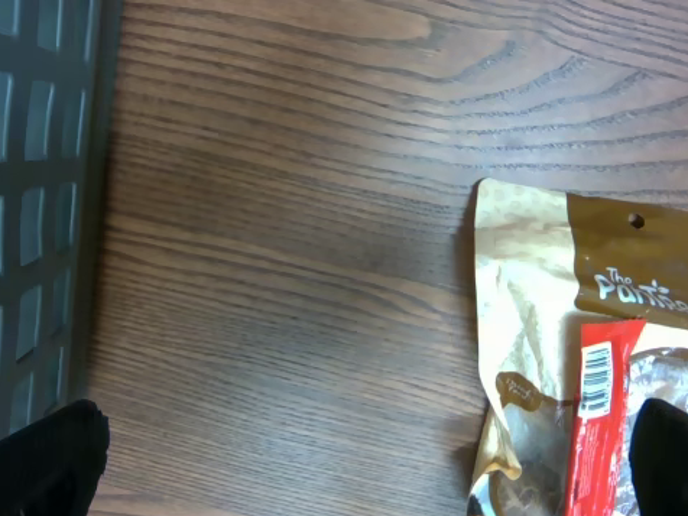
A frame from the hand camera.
Do the gripper's fingertips sit more than 33 centimetres away from the dark grid-walled basket @ (x=5, y=62), measured in a straight line? True or false?
False
On screen, relative to the tan snack pouch @ (x=586, y=259), is the dark grid-walled basket @ (x=5, y=62) up or down?
Up
Moving the dark grid-walled basket @ (x=5, y=62) toward the white barcode @ (x=596, y=354): is that a move to the left or to the right in this view?
Right
